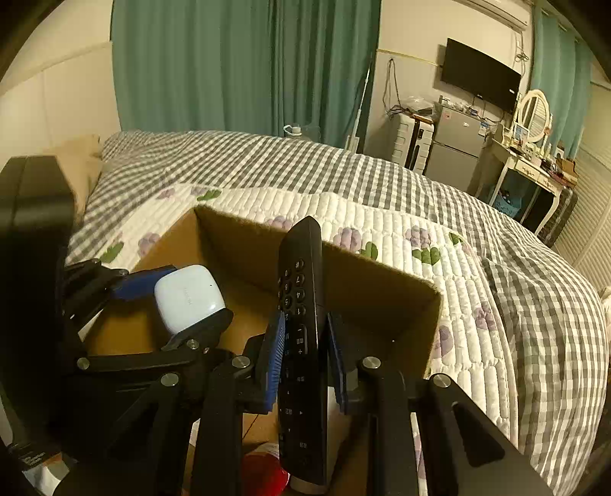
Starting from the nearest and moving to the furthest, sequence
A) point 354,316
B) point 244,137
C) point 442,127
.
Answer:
point 354,316
point 244,137
point 442,127

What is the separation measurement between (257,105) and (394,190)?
6.049 ft

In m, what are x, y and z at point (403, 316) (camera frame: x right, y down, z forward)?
(0.079, 0.049, 0.174)

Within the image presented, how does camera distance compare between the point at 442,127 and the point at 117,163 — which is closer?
the point at 117,163

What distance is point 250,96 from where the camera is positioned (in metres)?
1.54

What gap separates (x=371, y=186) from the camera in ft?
1.29

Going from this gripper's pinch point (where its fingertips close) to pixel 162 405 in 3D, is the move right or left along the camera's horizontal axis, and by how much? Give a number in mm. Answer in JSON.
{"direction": "left", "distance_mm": 43}

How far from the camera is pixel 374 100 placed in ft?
5.36

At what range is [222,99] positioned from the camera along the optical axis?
4.133 feet

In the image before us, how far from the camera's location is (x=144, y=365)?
74 mm

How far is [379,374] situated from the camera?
67 mm

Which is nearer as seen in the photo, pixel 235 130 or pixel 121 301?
pixel 121 301

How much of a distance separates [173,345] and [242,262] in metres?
0.14

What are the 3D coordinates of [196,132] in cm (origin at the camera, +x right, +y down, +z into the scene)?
(-31.8, -36.2, 56.6)

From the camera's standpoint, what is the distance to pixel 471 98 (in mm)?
1246

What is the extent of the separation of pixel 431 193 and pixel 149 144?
0.75 meters

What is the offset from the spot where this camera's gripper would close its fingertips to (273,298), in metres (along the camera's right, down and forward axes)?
(-0.036, 0.009, 0.124)

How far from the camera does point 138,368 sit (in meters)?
0.07

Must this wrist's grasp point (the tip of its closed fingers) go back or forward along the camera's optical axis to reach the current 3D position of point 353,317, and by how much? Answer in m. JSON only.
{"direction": "forward", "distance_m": 0.087}

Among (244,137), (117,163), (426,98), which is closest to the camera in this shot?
(117,163)

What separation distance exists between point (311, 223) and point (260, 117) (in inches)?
83.31

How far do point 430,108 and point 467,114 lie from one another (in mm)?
295

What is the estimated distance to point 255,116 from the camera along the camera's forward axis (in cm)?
173.8

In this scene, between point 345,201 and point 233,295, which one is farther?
point 345,201

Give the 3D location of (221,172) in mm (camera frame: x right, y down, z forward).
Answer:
(-165, -165, 424)

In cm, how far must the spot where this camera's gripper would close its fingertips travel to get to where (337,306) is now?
8.9

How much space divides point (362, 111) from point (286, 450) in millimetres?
2208
